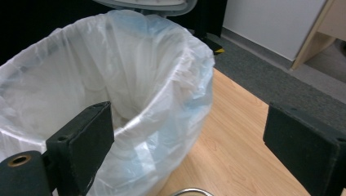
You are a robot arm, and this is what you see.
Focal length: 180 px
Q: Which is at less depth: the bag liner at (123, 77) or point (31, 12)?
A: The bag liner at (123, 77), by the look of it.
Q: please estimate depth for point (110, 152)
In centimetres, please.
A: Around 13.1 centimetres.
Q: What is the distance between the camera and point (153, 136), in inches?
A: Roughly 6.0 inches from the viewpoint.
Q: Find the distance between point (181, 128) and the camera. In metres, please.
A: Point (181, 128) sits about 0.175 metres away.
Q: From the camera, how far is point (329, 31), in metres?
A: I'd say 1.099 metres.
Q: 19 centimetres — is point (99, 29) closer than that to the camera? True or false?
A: False
